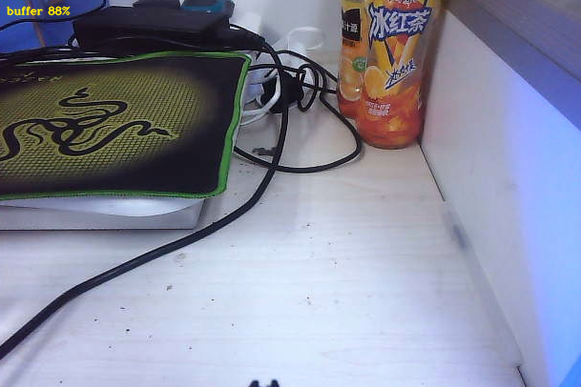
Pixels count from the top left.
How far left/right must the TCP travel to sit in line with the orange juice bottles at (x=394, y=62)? Right: 0.082 metres
